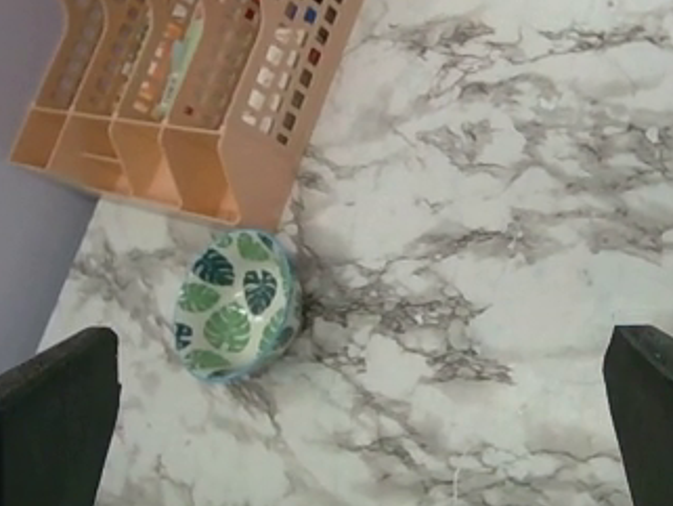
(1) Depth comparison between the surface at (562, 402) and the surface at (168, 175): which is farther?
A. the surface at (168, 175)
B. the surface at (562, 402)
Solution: A.
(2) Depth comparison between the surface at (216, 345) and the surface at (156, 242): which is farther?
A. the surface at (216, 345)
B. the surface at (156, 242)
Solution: B.
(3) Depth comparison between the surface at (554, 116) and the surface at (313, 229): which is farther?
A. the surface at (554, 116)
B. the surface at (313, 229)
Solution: B.
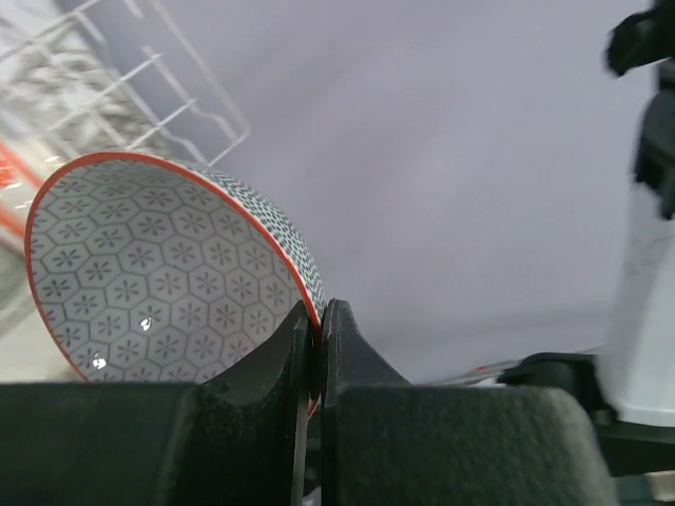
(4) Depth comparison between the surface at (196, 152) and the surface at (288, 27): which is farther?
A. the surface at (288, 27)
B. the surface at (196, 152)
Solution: B.
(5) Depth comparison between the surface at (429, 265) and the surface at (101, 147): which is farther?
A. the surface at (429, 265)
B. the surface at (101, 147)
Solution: A.
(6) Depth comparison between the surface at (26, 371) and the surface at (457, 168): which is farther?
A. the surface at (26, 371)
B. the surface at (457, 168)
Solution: B.
